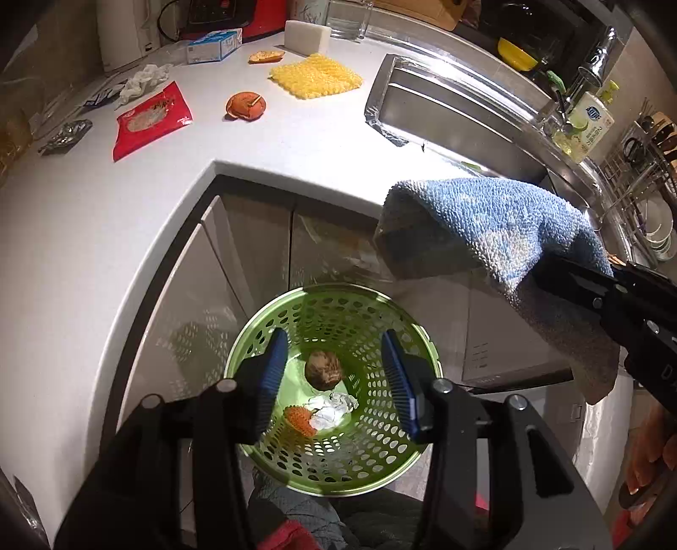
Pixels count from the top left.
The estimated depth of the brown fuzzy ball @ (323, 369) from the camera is 49.8 cm.
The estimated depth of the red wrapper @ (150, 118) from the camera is 19.5 cm.
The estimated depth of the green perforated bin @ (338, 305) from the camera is 36.2 cm.
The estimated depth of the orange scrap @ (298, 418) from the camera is 44.7 cm.
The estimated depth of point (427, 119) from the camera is 51.7 cm.
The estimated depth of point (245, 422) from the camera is 6.5 cm.
